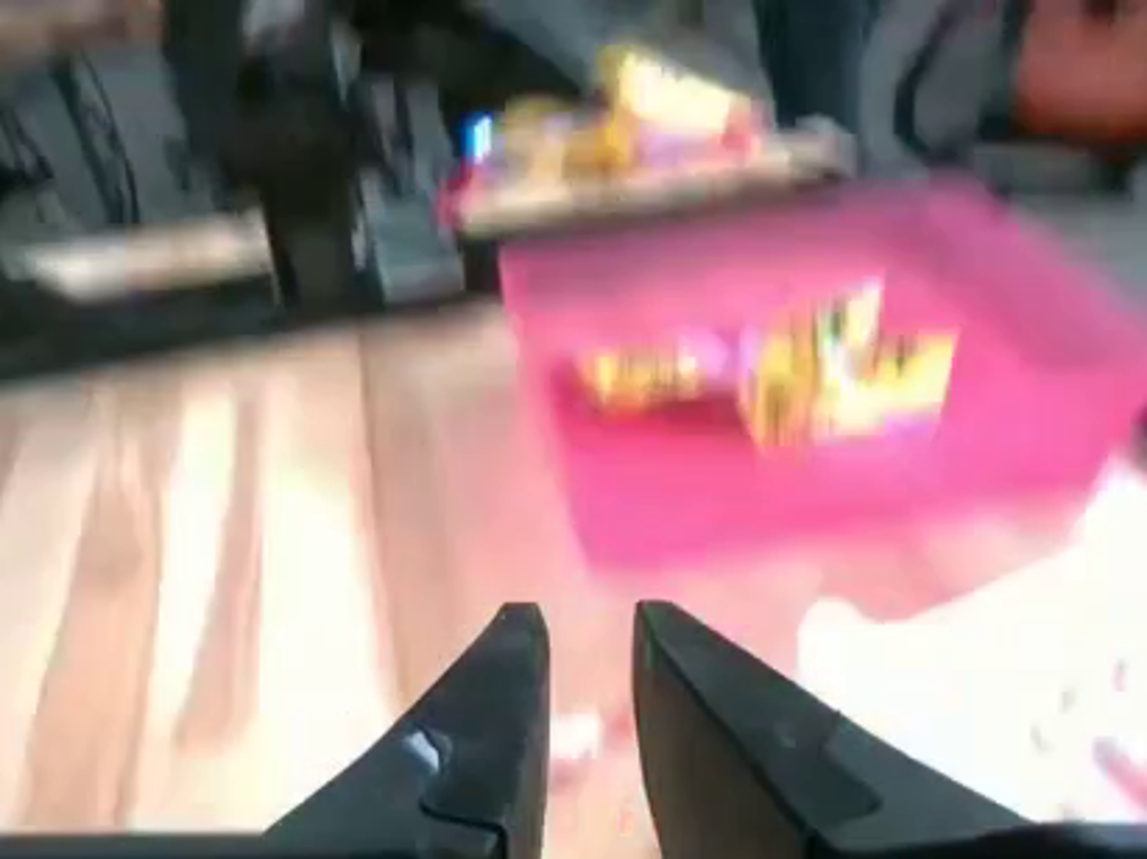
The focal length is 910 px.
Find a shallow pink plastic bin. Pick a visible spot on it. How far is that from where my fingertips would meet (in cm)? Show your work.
Where the fingertips would meet: at (610, 652), depth ≈ 10.9 cm
Shallow pink plastic bin: at (679, 492), depth ≈ 34.4 cm
Forward = object depth - fingertip depth = 34.4 - 10.9 = 23.5 cm
Right of the fingertips ≈ 4.9 cm
Down from the fingertips ≈ -2.1 cm
Total distance = √(forward² + right² + down²) = √(23.5² + 4.9² + (-2.1)²) = 24.1 cm
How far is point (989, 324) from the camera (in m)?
0.467
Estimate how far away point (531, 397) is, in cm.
48.0
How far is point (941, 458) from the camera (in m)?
0.356
